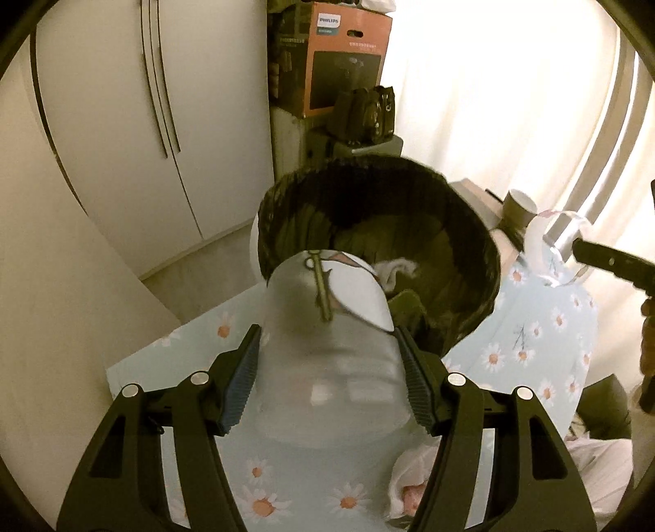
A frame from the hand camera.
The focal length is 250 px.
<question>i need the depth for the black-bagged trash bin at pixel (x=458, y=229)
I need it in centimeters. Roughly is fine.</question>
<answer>It's 28 cm away.</answer>
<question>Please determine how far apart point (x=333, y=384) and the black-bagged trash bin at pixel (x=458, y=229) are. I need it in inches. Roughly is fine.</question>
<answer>Approximately 11 in.</answer>
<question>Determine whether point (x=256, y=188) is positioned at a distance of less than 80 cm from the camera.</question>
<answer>No.</answer>
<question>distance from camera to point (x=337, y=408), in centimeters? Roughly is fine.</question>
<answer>I'd say 8 cm.</answer>
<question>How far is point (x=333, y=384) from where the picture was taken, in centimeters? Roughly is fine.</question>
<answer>8 cm, roughly.</answer>
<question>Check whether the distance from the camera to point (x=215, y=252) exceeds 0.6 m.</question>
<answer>Yes.</answer>
